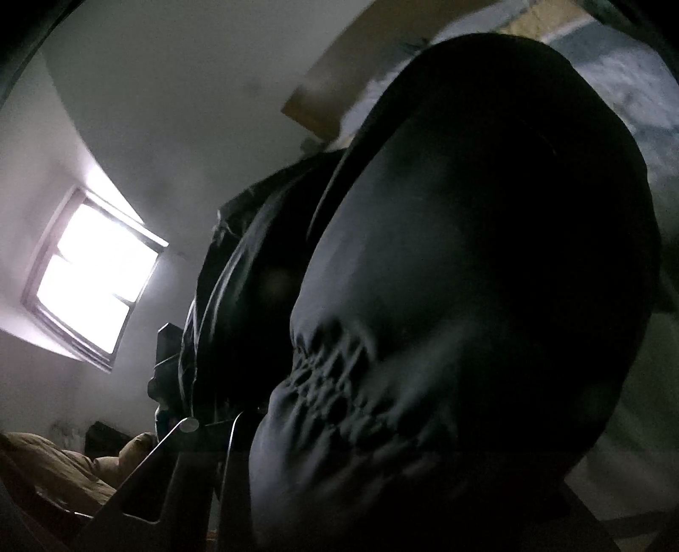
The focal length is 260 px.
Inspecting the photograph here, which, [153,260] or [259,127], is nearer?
[153,260]

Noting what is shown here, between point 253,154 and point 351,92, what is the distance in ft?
2.877

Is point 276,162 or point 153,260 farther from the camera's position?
point 276,162

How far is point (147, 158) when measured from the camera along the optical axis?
124.1 centimetres

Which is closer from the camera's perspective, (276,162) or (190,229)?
(190,229)

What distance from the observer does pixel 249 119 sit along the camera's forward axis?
1.587m

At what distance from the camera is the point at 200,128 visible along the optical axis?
5.016 feet

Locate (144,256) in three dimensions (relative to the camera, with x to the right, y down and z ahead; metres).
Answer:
(-1.343, -0.208, 1.347)

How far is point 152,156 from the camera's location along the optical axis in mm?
1263

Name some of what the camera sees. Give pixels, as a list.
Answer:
- puffy dark jacket (467, 276)

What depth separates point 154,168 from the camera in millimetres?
1292

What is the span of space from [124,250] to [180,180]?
0.616 metres

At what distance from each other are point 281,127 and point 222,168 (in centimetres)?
53.2

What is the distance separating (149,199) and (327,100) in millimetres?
1343

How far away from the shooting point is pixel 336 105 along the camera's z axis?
1.393 m

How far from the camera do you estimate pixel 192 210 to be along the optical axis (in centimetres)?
148.1

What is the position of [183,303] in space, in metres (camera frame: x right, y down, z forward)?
(-1.050, 0.102, 1.446)

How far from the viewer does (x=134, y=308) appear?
128.0 cm
